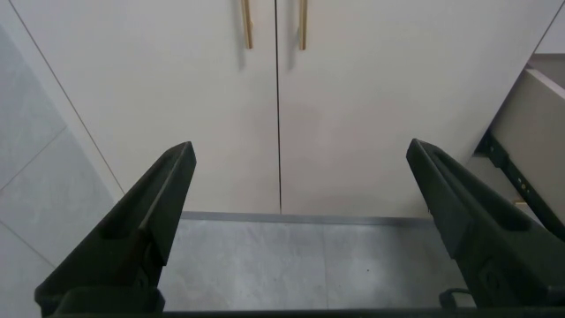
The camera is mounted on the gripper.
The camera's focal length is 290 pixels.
**Depth reading at the cabinet doors @ column 278, row 97 (cm)? Return JSON.**
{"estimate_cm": 54.1}

**Depth reading at the point at column 44, row 219 (cm)? Return JSON.**
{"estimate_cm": 55.1}

**Depth reading at the point at column 196, row 214 (cm)? Return JSON.**
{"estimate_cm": 89.0}

**Depth reading at the point at column 376, row 107 (cm)? Return JSON.**
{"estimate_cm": 54.3}

**Depth reading at the point at column 211, row 77 (cm)? Return JSON.**
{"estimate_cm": 51.3}

